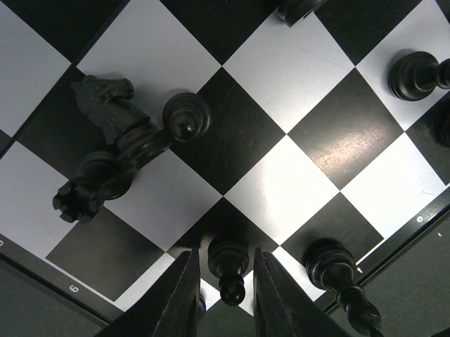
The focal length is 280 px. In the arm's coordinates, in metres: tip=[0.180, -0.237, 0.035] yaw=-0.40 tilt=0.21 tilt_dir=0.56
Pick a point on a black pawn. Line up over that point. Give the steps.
Black pawn: at (415, 76)
Spot straight below the gripper: (228, 265)
Error right in the image: about 0.060 m
Error up in the image: about 0.063 m
Image right, in the arm's axes = (cos(yaw), sin(yaw)) = (cos(-0.40), sin(-0.40)) = (0.921, -0.389)
Image up, in the arm's axes = (-sin(yaw), cos(yaw)) = (0.389, 0.921)
Move = error right * image right + error up * image up = 0.060 * (0.921, -0.389) + 0.063 * (0.389, 0.921) = (0.080, 0.035) m
Target = tip + move = (0.180, -0.237) + (0.080, 0.035) = (0.260, -0.202) m
Distance to move = sqrt(0.080^2 + 0.035^2) = 0.087 m
Lined up already (within 0.02 m)? 0.087 >= 0.02, so no
